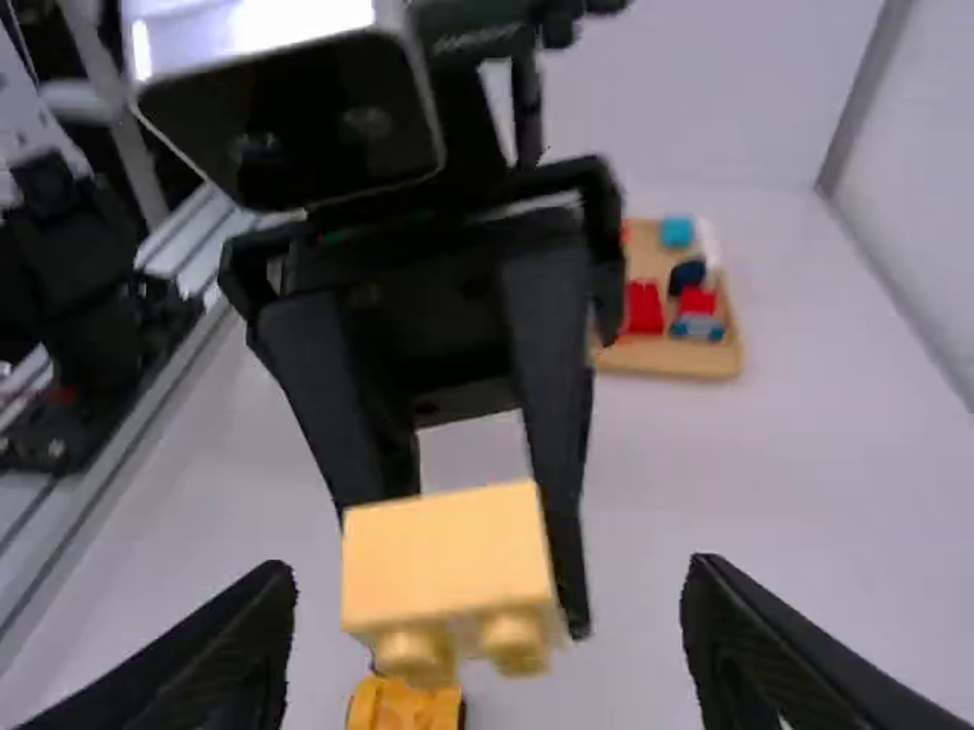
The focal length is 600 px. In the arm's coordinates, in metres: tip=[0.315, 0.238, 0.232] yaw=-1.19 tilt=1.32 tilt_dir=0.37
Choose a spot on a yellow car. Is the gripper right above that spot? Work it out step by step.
Yellow car: pixel (384, 703)
Spot straight below the gripper: (493, 590)
Gap right in the image ≈ -0.051 m
Gap up in the image ≈ 0.073 m (measured parallel to the ground, though from here the point appears below the landing spot)
Image right, in the arm's axes = (cos(yaw), sin(yaw)) = (cos(-1.19), sin(-1.19)) = (0.372, -0.928)
Image up, in the arm's axes = (-sin(yaw), cos(yaw)) = (0.928, 0.372)
Move = gap right · image right + gap up · image up = -0.051 · (0.372, -0.928) + 0.073 · (0.928, 0.372) = (0.049, 0.074) m
Goal = tip + move = (0.315, 0.238) + (0.049, 0.074) = (0.364, 0.312) m
Distance to move = √(0.049² + 0.074²) = 0.089 m
Lined up (within 0.02 m)? 0.089 ≥ 0.02, so no
